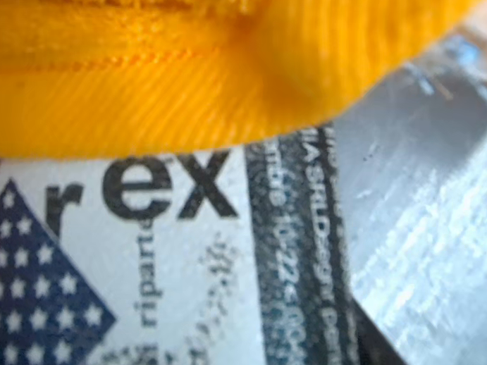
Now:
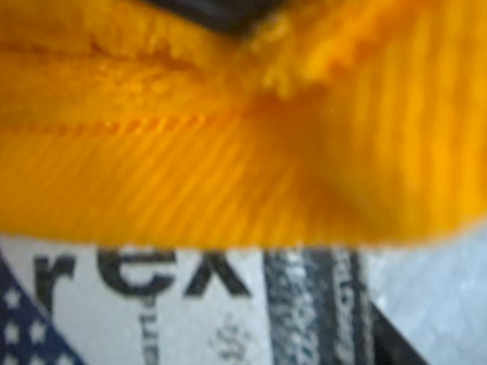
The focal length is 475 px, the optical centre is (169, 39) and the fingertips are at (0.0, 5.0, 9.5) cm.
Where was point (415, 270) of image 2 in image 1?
[385, 252]
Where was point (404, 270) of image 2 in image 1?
[376, 251]
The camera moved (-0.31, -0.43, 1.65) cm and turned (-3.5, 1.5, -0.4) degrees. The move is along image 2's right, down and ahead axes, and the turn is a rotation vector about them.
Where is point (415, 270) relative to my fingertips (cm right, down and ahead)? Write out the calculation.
Same point in image 1: (385, 252)
Lens distortion: small
Corrected for the turn = (385, 252) rotated by (3.5, -1.5, 0.4) degrees = (364, 217)
Parallax in y = 217 - 270 = -53 px
Pixels from centre = 217 - 39 = 178 px
Depth = (focal length · move down - pixels from centre · move ahead) / parallax = (475 · (-0.43) - 178 · 1.65) / (-53) = (-204.25 - 293.7) / (-53) = -497.95 / (-53) = 9.4 cm
Right of the camera ≈ 4.9 cm
Down from the camera ≈ 4.3 cm
From the fingertips = (right, down, depth) - fingertips = (4.9, 4.3, 9.4) - (0.0, 5.0, 9.5) = (4.9, -0.7, -0.1) cm
Between the fingers? maybe
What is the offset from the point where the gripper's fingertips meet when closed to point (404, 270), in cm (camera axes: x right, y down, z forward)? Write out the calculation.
Same point in image 1: (376, 251)
Lens distortion: small
Corrected for the turn = (376, 251) rotated by (3.5, -1.5, 0.4) degrees = (355, 216)
Parallax in y = 216 - 270 = -54 px
Pixels from centre = 216 - 39 = 177 px
Depth = (focal length · move down - pixels from centre · move ahead) / parallax = (475 · (-0.43) - 177 · 1.65) / (-54) = (-204.25 - 292.05) / (-54) = -496.3 / (-54) = 9.2 cm
Right of the camera ≈ 4.6 cm
Down from the camera ≈ 4.2 cm
From the fingertips = (right, down, depth) - fingertips = (4.6, 4.2, 9.2) - (0.0, 5.0, 9.5) = (4.6, -0.8, -0.3) cm
Between the fingers? maybe
